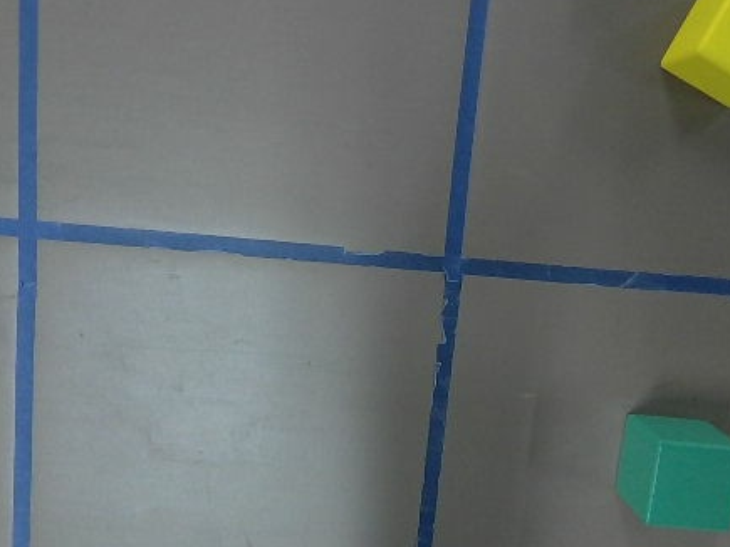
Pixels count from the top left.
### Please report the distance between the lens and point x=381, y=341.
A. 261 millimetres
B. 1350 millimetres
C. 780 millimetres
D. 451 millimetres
D.

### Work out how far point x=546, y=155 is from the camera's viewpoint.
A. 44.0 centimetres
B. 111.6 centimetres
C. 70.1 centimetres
A.

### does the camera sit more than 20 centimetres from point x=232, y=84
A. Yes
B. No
A.

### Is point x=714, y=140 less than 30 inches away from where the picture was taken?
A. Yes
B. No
A.

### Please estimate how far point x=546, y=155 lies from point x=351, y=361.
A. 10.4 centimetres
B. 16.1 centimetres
B.

